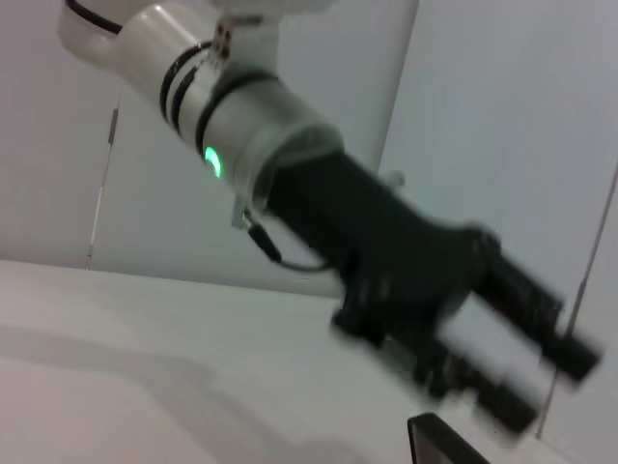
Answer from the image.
For this image, determine the depth of the point at (55, 47). Report lengths in centimetres. No need to be exact. Say it as you would aloud.
sixty-nine centimetres

Say the depth of the point at (585, 28). Report lengths in centimetres. No need to be exact. Say it as you would aloud.
sixty-one centimetres

Estimate depth: the point at (55, 18). Report lengths in centimetres. No need to be exact. Say it as you would aloud.
sixty-eight centimetres

Between the point at (55, 47) and the point at (497, 355), how far is it in centimetres? No need to be exact. Say it as you would aloud.
sixty-two centimetres

